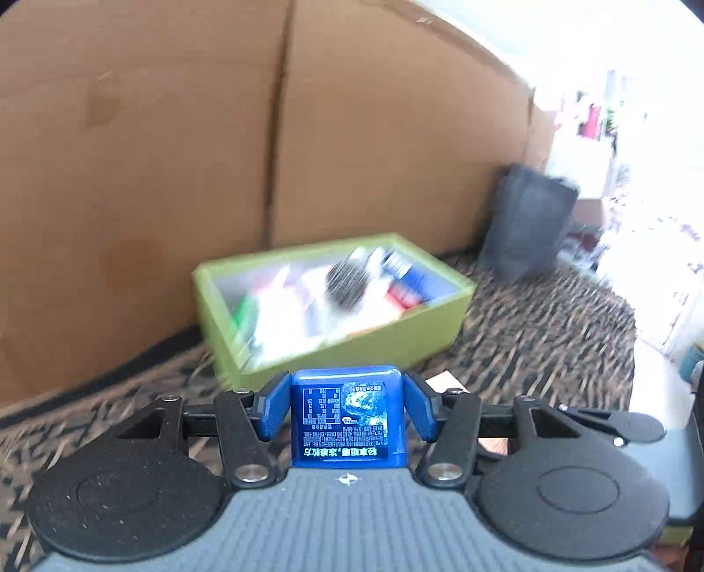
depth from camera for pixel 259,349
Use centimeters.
In camera coordinates, pixel 259,349 has a depth of 24.4 cm.
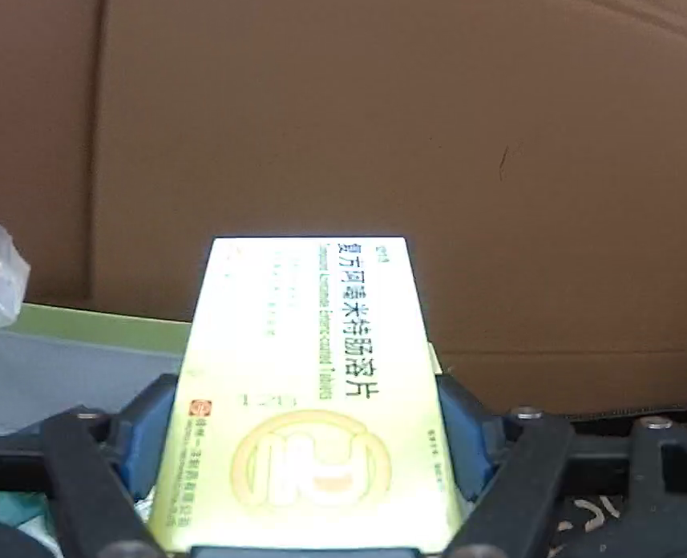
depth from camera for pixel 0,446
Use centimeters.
In camera coordinates, pixel 0,446 has a depth of 7.6 cm.
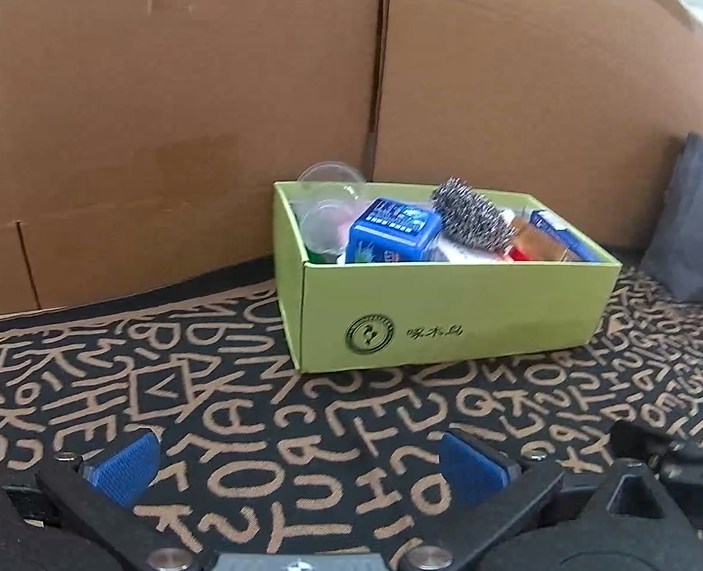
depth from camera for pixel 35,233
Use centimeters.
In camera coordinates, pixel 35,233 has a depth of 31.5 cm.
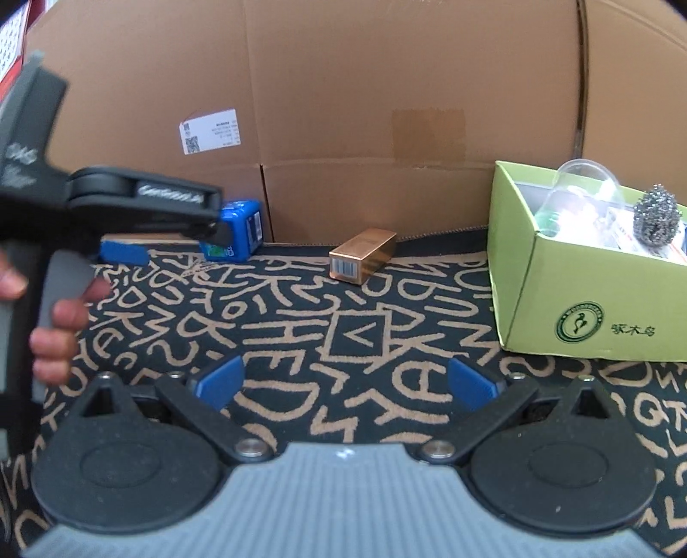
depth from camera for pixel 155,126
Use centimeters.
In camera coordinates, pixel 155,126 has a depth of 30.4 cm.
